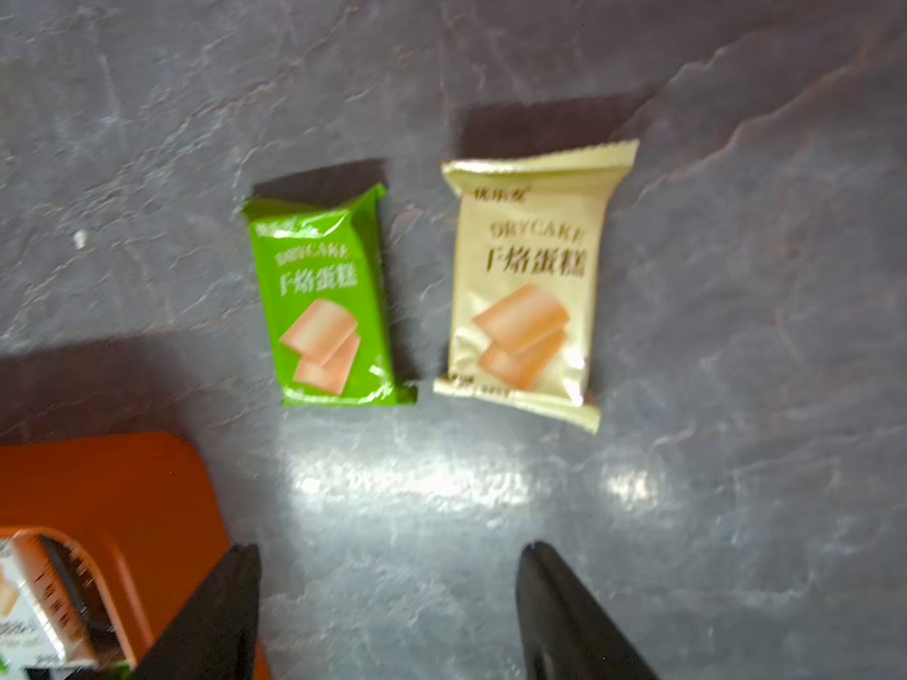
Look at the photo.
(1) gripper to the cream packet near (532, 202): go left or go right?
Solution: Right, I think.
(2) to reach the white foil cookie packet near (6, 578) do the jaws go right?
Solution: No.
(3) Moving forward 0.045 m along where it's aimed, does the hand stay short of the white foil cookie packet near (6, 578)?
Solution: Yes.
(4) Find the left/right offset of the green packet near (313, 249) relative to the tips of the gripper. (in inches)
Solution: About 1.0 in to the left, I think.
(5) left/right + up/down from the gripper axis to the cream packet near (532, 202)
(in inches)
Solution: It's 1.7 in to the right and 1.7 in up.
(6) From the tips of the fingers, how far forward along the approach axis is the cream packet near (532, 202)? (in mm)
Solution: Close to 81 mm.
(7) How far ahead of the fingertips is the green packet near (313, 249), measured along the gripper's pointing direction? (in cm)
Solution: 9.7 cm ahead.
